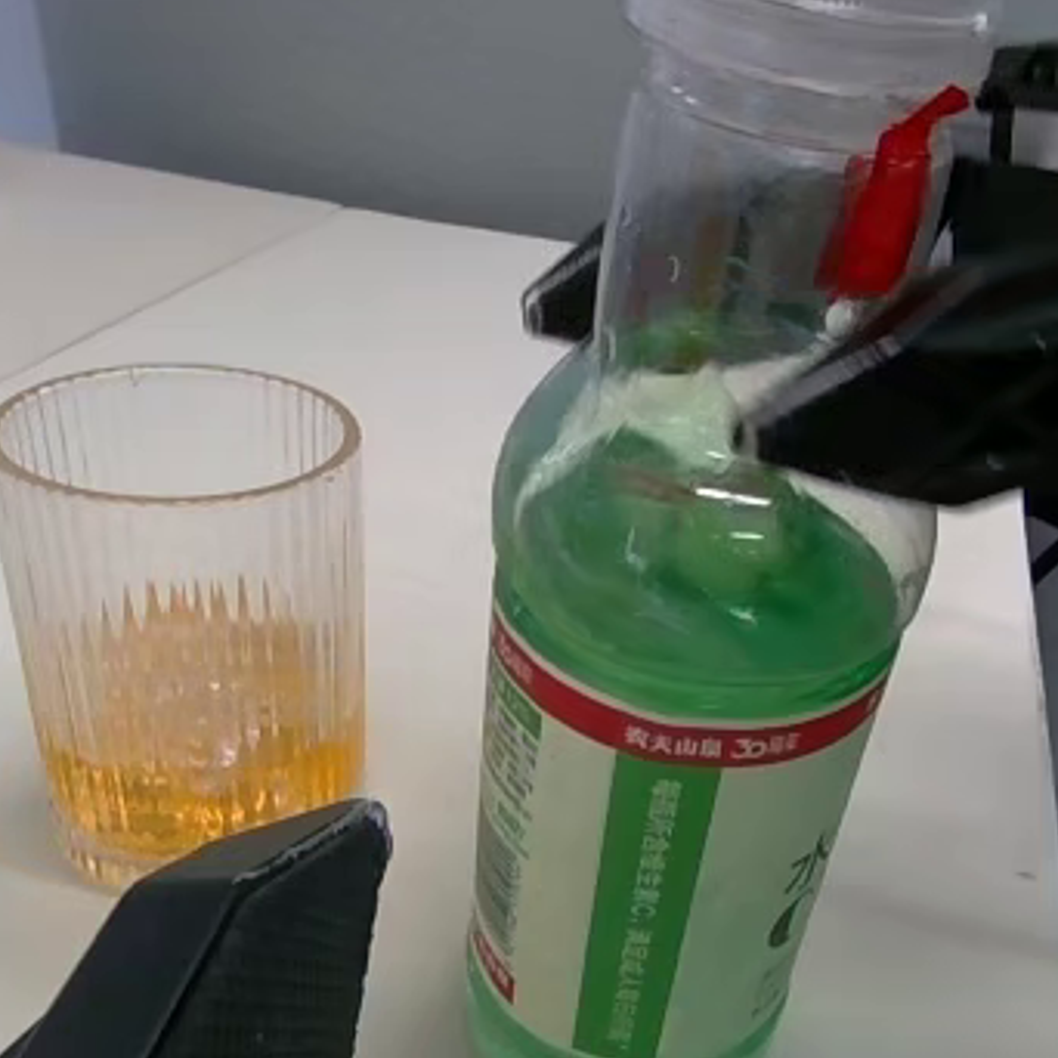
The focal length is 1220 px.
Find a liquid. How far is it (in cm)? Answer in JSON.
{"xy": [252, 756], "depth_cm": 24.4}
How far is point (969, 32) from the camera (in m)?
0.13
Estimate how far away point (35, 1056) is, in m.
0.06
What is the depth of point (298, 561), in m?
0.23
